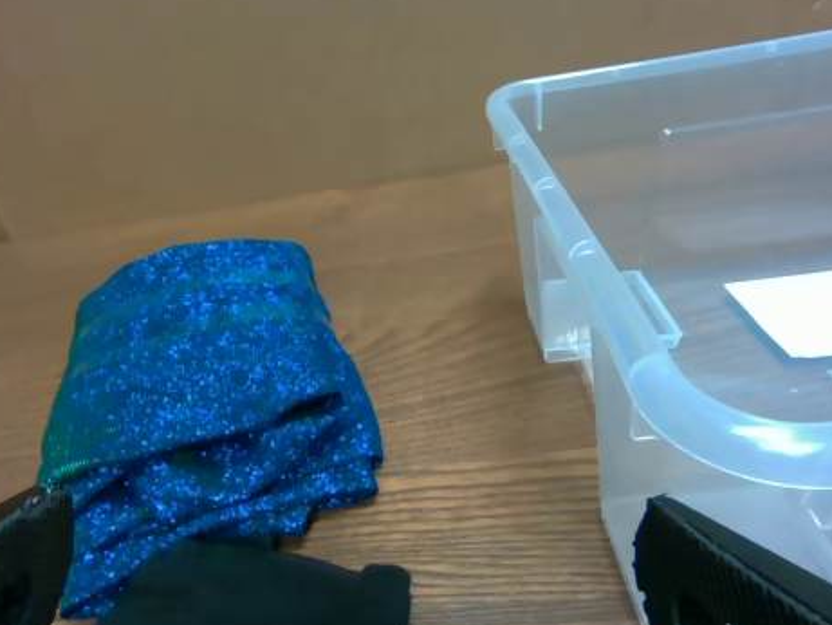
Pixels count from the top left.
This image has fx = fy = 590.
Would a person carrying the container at pixel <721, 167> over to the blue sparkly garment at pixel <215, 439> have to move it toward the right or the left side of the photo?

Left.

Look at the black garment at pixel <212, 589>. Is the container at pixel <721, 167> closer to the camera than that, or farther?

Farther.

Horizontally in the image, which side of the gripper is the black garment at pixel <212, 589> on?

Left.

Would a 12 inches advance of the gripper leave its fingertips short of the spot where they're even with the blue sparkly garment at pixel <215, 439>? True or false?

False.

In the frame, which way do you look from the blue sparkly garment at pixel <215, 439> to find the black garment at pixel <212, 589>: down or up?

Down.

